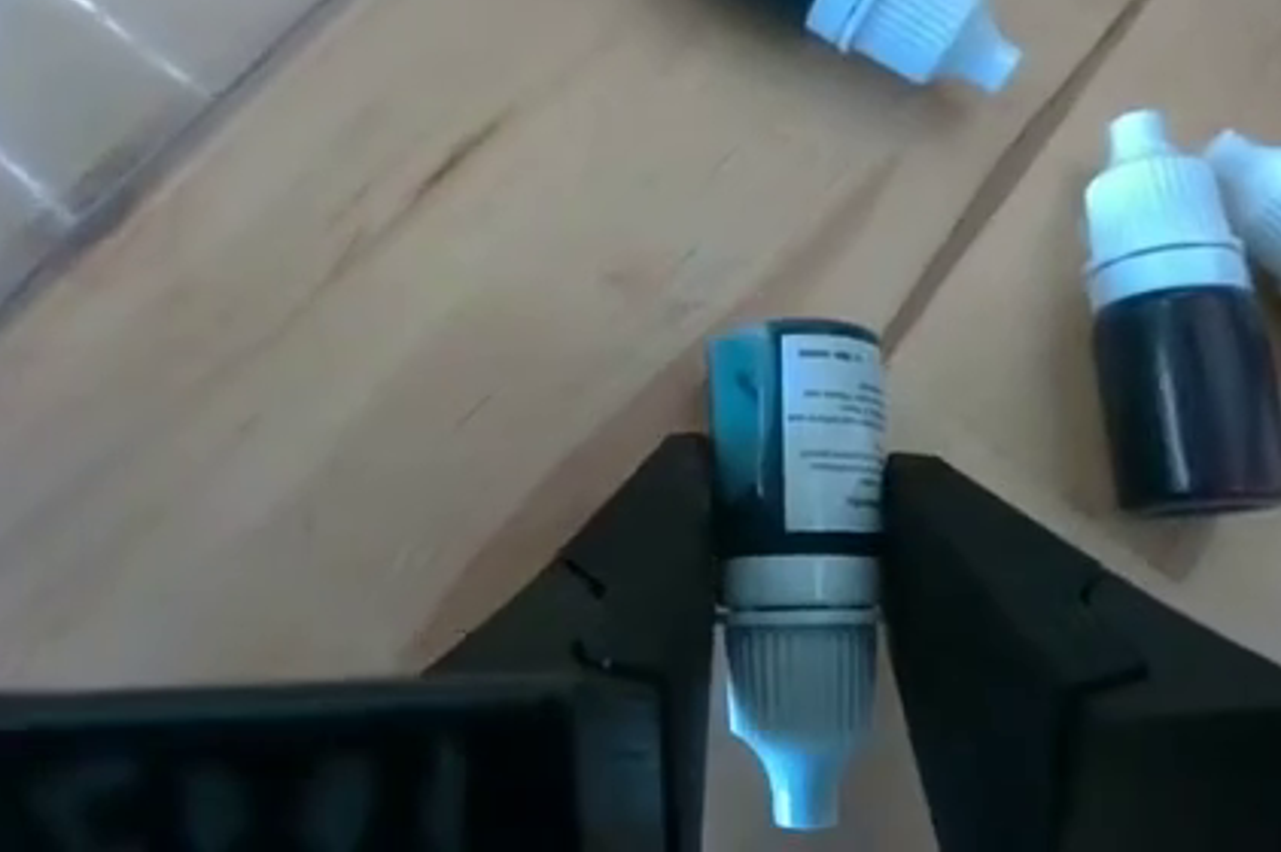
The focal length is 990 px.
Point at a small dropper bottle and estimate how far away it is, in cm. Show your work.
Location: (1185, 366)
Opposite edges: (1092, 330), (1254, 300)
Apparent size = √((1254 − 1092)² + (330 − 300)²) = 165 px
Physical size ≈ 1.8 cm
Distance = focal length × physical size / apparent size = 990 × 1.8 / 165 = 10.8 cm
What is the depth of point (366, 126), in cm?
11.9
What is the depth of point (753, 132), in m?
0.125
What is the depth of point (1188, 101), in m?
0.134
